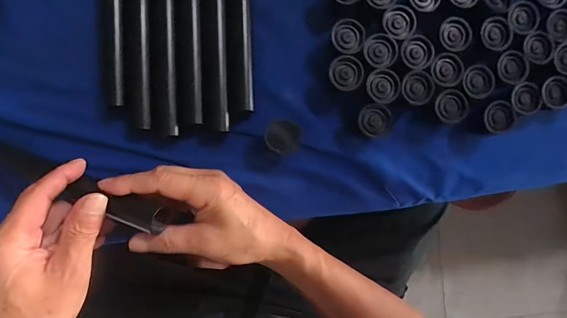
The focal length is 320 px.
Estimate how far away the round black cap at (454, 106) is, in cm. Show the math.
Opposite edges: (434, 107), (469, 107)
Actual size ≈ 3.7 cm
Size in pixels = 469 − 434 = 35 px
Distance from the camera = focal length × actual size ÷ size in pixels = 320 × 3.7 ÷ 35 = 33.8 cm
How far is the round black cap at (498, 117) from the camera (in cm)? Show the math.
Opposite edges: (482, 117), (517, 117)
Actual size ≈ 3.6 cm
Size in pixels = 517 − 482 = 35 px
Distance from the camera = focal length × actual size ÷ size in pixels = 320 × 3.6 ÷ 35 = 32.9 cm
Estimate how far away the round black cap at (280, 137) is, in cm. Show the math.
Opposite edges: (264, 137), (300, 137)
Actual size ≈ 3.8 cm
Size in pixels = 300 − 264 = 36 px
Distance from the camera = focal length × actual size ÷ size in pixels = 320 × 3.8 ÷ 36 = 33.8 cm
